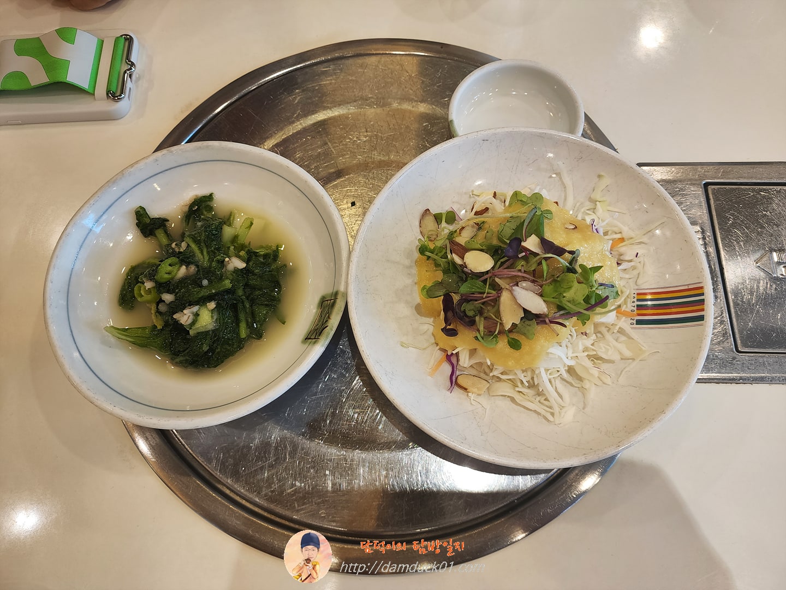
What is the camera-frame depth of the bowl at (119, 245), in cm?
33.0
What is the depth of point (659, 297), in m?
0.295
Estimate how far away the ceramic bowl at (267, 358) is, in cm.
33.0
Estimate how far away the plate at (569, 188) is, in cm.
32.0
